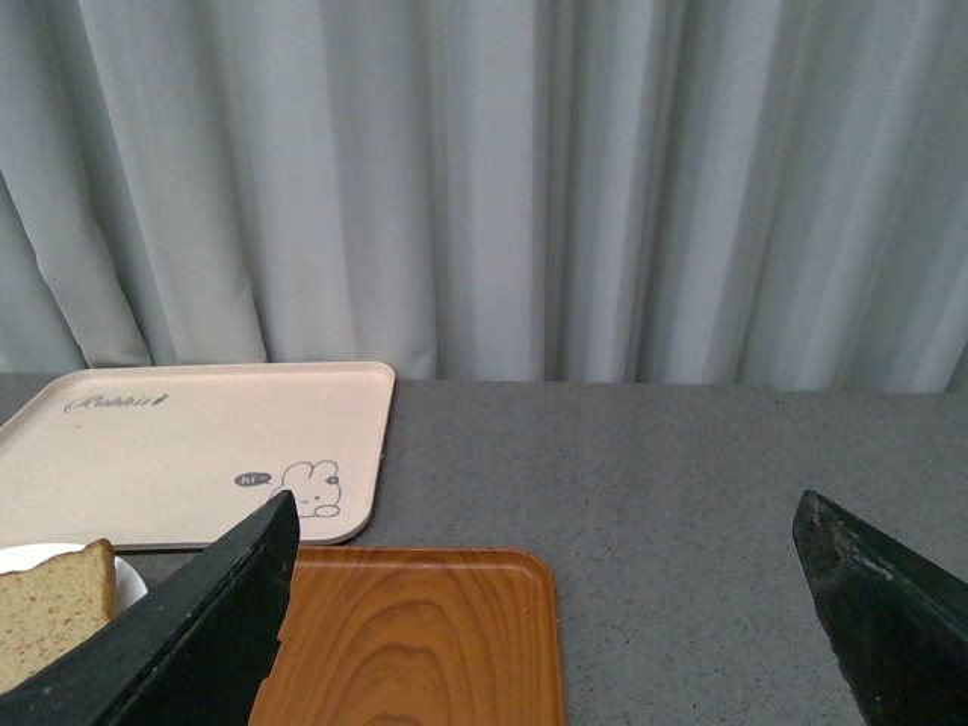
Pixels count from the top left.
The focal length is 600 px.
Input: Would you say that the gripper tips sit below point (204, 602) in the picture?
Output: No.
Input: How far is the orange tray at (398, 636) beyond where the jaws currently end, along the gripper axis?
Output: I'd say 7.1 in.
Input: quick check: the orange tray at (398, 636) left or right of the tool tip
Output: I'd say left.
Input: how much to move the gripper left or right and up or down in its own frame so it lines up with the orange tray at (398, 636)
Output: You'd move 2.6 in left and 11.1 in down.
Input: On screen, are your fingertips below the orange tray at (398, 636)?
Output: No.
